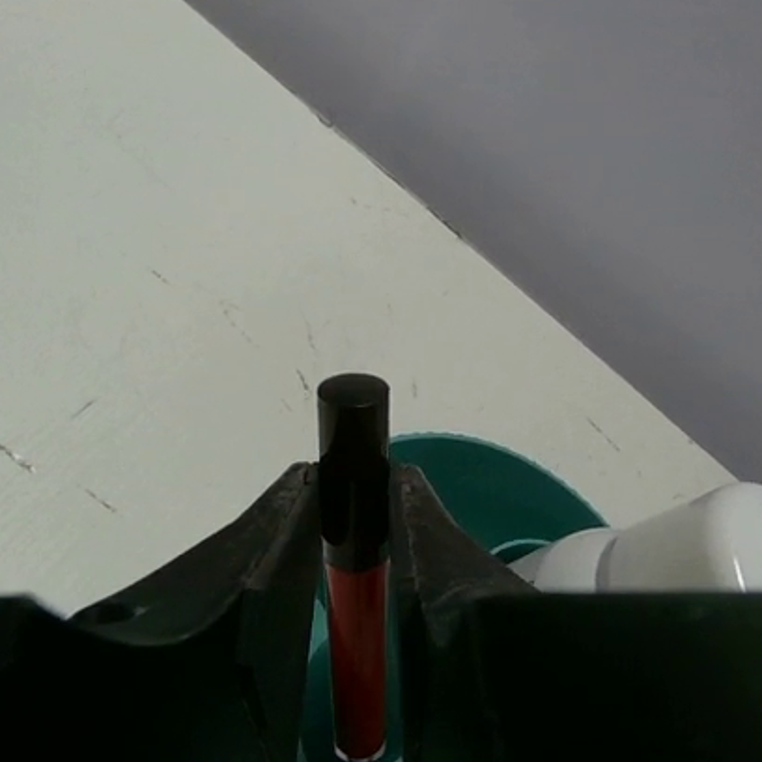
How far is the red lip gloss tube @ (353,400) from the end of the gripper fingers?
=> 2.3 cm
